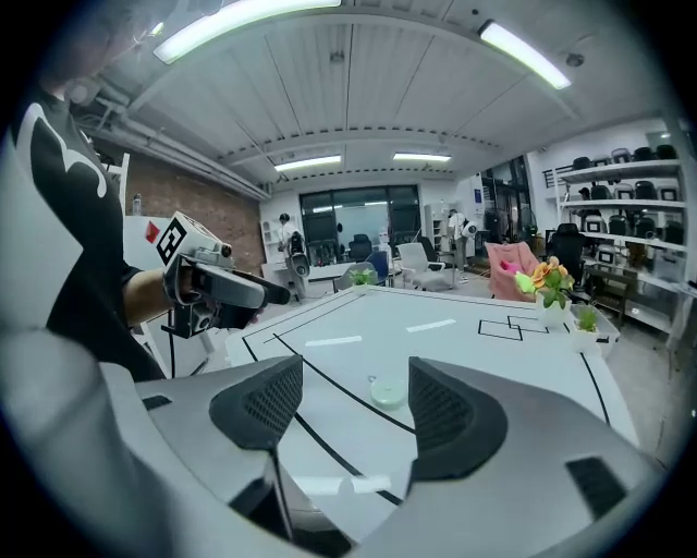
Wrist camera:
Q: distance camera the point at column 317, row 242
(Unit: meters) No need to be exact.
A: Depth: 4.64 m.
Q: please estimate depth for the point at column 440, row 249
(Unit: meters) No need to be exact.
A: Somewhere near 4.29 m.
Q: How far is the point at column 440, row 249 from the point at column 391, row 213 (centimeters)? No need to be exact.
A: I get 175 cm.
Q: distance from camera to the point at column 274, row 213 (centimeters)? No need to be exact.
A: Roughly 423 cm.
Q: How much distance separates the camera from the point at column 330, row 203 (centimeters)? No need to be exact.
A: Estimated at 441 cm.
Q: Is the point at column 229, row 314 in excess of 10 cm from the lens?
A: yes
